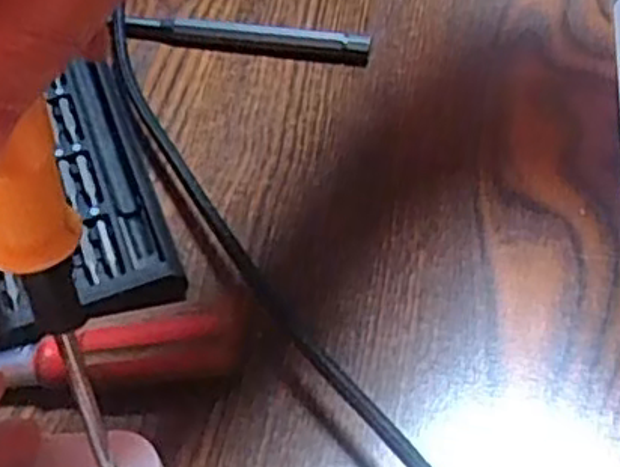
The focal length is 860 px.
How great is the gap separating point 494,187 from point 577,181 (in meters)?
0.03

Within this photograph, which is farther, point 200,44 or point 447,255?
point 200,44

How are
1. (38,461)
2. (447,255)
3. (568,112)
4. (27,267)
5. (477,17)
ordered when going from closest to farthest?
1. (27,267)
2. (38,461)
3. (447,255)
4. (568,112)
5. (477,17)

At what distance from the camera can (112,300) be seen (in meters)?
0.29

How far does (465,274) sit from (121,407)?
0.13 metres

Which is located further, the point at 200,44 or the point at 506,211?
the point at 200,44

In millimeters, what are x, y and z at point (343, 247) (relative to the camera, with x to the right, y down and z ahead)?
(12, 5, 316)

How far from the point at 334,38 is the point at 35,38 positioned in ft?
0.82

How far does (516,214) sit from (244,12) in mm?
166

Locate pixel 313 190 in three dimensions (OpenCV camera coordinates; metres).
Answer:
(0.001, -0.017, 0.333)

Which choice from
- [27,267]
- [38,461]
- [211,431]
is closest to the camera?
[27,267]

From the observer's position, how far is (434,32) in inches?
15.14

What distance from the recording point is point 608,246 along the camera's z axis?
1.022ft

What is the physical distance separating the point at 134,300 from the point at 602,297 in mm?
159

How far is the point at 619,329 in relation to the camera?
293mm

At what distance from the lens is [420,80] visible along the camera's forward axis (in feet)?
1.20

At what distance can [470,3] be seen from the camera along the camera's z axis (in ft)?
1.30

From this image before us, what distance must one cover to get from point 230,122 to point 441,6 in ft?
0.39

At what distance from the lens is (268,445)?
272 millimetres

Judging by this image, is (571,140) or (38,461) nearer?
(38,461)

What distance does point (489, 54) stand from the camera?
0.37 metres

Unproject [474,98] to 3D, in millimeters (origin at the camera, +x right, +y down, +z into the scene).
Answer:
(69, -57, 360)

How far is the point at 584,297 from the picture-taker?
0.984 ft
